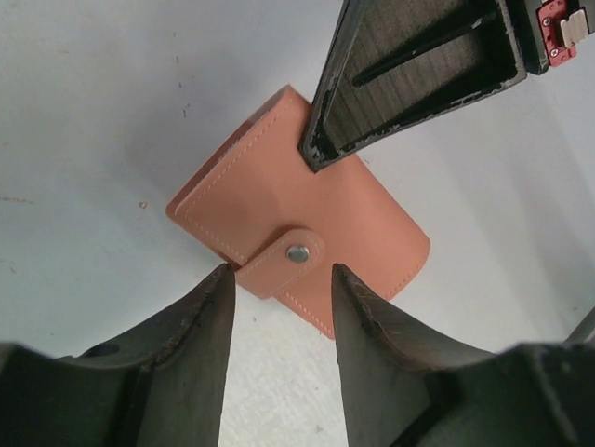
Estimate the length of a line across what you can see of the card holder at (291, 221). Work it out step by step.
Physical size ≈ 7.4 cm
Edge pixels: (242, 286), (364, 164)
Size in pixels = √((364 - 242)² + (286 - 164)²) = 173 px
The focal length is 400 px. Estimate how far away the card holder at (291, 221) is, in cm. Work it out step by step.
Distance = focal length × physical size / size in pixels = 400 × 7.4 / 173 = 17.1 cm
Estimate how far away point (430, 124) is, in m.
0.295
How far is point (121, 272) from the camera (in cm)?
20.1
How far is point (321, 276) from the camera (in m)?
0.175
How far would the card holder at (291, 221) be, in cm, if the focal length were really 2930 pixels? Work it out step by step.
Distance = focal length × physical size / size in pixels = 2930 × 7.4 / 173 = 125.3 cm
